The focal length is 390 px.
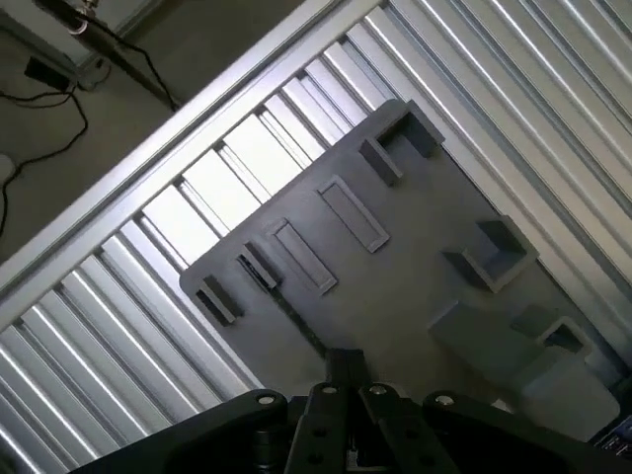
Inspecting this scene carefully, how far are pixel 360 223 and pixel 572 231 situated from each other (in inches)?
6.26

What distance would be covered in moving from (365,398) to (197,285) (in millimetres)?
180

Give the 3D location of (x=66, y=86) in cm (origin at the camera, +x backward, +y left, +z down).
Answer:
(-112.0, 72.5, -45.3)

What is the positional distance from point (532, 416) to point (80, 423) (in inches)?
11.87

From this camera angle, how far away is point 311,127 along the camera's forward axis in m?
0.29

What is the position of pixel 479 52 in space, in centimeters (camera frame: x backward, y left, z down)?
(-28.5, -12.1, -14.0)

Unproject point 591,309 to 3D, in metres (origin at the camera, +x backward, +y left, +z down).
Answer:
(-0.284, -0.204, 0.050)

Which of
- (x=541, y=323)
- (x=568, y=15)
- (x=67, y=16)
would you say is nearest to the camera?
(x=541, y=323)

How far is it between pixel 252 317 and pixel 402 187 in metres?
0.14

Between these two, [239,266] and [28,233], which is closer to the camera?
[239,266]

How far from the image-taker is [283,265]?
10.94 inches

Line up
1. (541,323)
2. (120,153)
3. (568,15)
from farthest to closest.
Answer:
(120,153), (568,15), (541,323)

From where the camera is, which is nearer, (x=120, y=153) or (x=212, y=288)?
(x=212, y=288)

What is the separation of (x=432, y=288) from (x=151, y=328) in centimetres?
20.6

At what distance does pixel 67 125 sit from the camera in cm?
114.4

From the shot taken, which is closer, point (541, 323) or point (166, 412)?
point (541, 323)

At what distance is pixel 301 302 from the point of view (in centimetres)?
27.9

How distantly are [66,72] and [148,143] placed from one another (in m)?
0.99

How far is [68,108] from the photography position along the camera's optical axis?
3.752 feet

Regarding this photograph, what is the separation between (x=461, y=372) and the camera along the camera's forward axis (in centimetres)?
28.1

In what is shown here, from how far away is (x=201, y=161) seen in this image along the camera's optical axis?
0.28 m

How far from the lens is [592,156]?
284mm

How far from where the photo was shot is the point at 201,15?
1.10m
